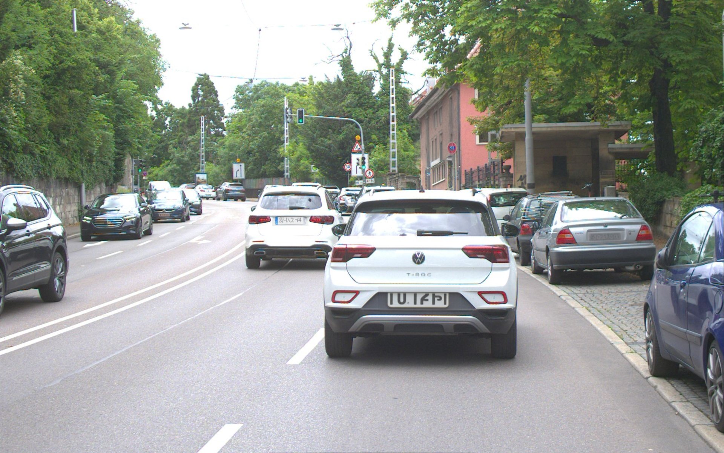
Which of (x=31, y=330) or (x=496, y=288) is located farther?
(x=31, y=330)

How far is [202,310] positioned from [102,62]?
32.3m

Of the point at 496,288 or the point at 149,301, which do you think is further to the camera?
the point at 149,301

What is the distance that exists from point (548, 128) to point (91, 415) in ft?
119

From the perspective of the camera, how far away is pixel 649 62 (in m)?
34.6

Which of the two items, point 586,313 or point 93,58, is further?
point 93,58

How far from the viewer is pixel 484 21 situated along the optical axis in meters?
29.6

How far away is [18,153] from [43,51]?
4217mm

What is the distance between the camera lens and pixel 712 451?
7820 millimetres

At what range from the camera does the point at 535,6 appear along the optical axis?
2916cm

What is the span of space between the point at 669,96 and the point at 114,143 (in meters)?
30.2

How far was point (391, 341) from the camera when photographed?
10910 millimetres

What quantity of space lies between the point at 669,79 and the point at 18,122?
735 inches

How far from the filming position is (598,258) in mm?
20308

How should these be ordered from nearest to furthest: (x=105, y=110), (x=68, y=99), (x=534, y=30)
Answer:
(x=534, y=30) → (x=68, y=99) → (x=105, y=110)

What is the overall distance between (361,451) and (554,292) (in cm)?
1221

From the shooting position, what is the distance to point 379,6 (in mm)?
32899

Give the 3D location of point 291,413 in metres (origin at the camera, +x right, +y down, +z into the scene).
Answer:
(-0.48, 1.35, 9.19)

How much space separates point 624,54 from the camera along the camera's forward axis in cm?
3384

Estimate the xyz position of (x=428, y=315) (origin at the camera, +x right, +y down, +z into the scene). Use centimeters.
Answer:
(57, 77, 1076)

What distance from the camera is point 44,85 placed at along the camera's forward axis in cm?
4126

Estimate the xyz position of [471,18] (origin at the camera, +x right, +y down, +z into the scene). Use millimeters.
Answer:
(2886, -5224, 33431)

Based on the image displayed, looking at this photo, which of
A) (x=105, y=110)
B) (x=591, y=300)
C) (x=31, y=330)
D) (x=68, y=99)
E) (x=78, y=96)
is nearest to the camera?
(x=31, y=330)
